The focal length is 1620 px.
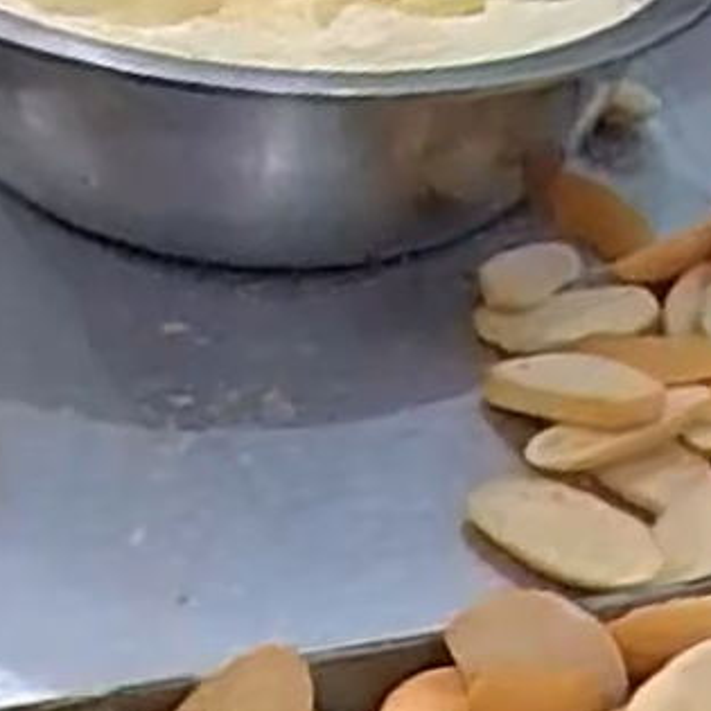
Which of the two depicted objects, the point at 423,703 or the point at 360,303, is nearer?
the point at 423,703

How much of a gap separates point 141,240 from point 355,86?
167 mm

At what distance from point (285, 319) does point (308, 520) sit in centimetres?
13.5

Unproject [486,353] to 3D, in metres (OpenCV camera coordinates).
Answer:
(0.063, -0.001, 0.786)

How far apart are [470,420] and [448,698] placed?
223mm

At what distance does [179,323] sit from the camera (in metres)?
0.770

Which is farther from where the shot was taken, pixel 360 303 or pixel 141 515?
pixel 360 303

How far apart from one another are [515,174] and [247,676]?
14.16 inches

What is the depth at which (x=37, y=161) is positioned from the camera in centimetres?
79.7

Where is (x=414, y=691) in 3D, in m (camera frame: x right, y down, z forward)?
(0.020, 0.113, 0.538)

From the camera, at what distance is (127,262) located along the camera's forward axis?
0.803 m

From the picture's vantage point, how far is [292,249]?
79.2cm

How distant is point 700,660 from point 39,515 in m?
0.286

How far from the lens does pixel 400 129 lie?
0.758m

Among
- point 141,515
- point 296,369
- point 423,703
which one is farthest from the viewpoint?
point 296,369

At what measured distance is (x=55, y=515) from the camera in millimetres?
679

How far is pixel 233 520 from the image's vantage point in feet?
2.241

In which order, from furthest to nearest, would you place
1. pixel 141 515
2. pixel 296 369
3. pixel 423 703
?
pixel 296 369 > pixel 141 515 > pixel 423 703

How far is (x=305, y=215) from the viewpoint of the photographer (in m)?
0.780

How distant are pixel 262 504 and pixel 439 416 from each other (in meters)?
0.101

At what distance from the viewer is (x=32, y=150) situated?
794 millimetres

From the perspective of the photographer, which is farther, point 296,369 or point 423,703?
point 296,369

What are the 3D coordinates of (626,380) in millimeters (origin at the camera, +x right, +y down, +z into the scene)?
(118, 11, 705)
